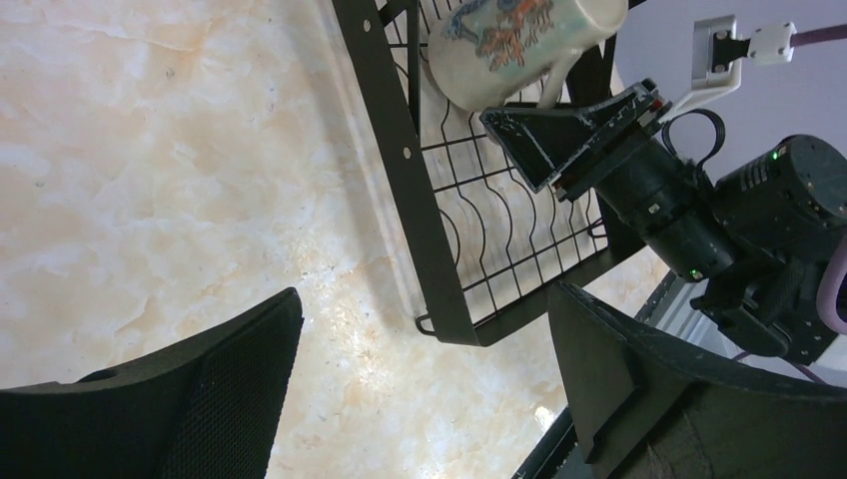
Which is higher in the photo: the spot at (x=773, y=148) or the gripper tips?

the spot at (x=773, y=148)

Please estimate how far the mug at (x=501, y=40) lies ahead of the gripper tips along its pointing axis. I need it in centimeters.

23.8 cm

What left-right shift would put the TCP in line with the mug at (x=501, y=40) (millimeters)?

52 mm right

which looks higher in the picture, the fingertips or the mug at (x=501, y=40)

the mug at (x=501, y=40)

